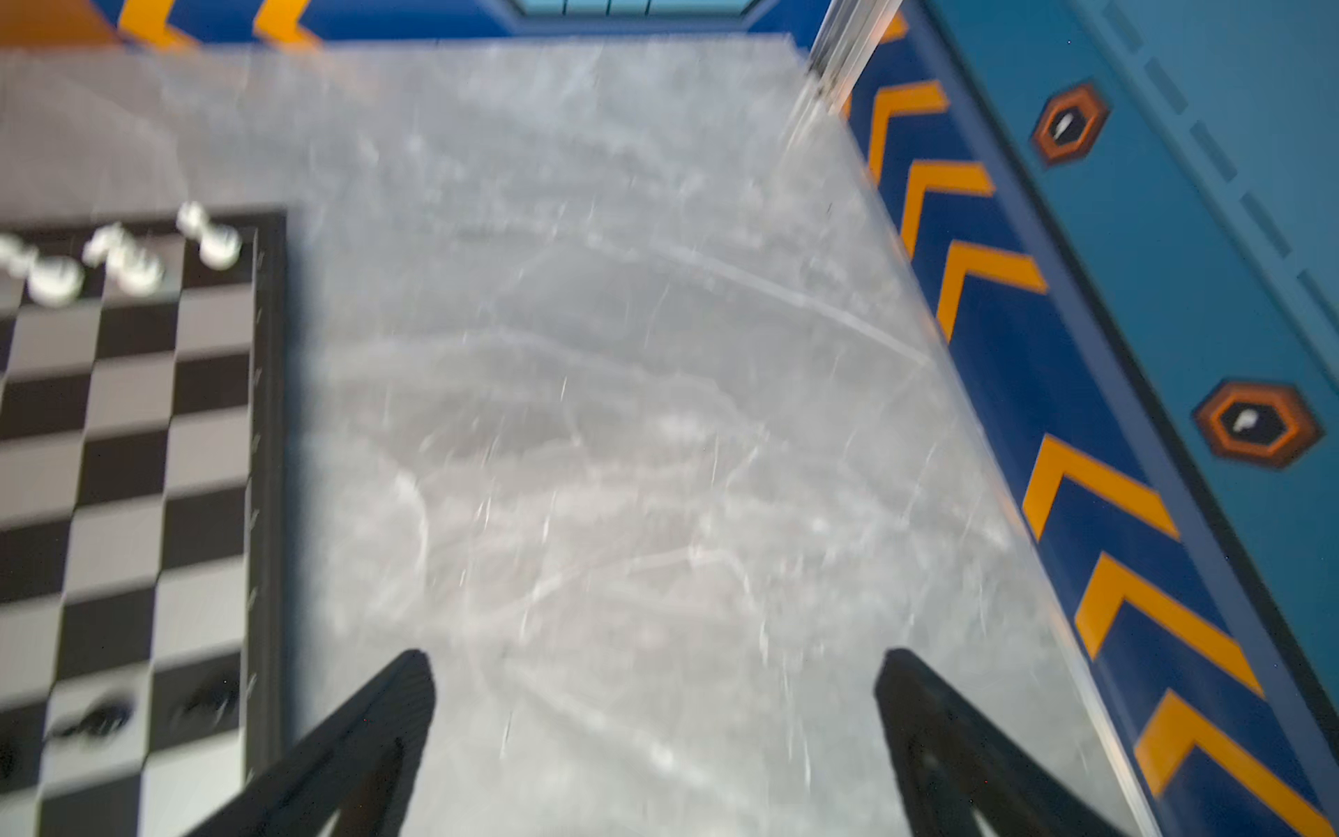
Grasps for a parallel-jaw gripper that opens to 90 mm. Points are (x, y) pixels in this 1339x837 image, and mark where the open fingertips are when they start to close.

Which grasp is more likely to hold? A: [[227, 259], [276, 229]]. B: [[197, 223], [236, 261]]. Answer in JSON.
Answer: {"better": "B", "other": "slips"}

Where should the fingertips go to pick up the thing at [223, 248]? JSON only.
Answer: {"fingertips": [[194, 257], [245, 227]]}

